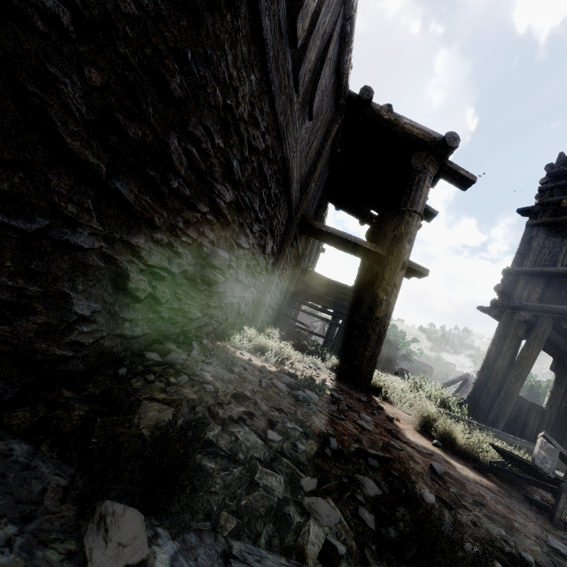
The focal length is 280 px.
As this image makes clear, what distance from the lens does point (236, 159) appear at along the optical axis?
2223 millimetres

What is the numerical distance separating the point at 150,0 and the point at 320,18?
2546 mm

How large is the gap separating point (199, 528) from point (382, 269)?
4834 millimetres

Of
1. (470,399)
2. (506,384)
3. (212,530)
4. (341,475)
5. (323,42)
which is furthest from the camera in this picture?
(470,399)

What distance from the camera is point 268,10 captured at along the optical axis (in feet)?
6.14

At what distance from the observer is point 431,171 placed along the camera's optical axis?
5629 millimetres

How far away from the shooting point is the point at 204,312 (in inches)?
111

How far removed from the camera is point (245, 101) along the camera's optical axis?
2.07m

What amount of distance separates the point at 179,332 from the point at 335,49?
14.9 feet

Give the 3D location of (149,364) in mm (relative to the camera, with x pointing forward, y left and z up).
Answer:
(1806, 855, -516)

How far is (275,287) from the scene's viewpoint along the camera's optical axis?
239 inches

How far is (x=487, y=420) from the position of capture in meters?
5.94

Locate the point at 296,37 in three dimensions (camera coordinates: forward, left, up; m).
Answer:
(2.33, -0.11, 2.02)

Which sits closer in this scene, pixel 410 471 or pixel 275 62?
pixel 410 471

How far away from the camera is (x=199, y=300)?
2.61m

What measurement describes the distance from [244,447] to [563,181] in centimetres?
937

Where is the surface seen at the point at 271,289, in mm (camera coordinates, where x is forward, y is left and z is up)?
(5273, 222, -107)

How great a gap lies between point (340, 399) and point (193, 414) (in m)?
1.88

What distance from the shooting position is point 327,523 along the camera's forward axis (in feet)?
4.00

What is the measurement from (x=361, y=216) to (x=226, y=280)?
8.15 meters

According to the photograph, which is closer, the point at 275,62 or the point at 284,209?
the point at 275,62

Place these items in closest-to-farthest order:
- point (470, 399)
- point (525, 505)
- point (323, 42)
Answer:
point (525, 505), point (323, 42), point (470, 399)

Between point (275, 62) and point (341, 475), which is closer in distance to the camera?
point (341, 475)
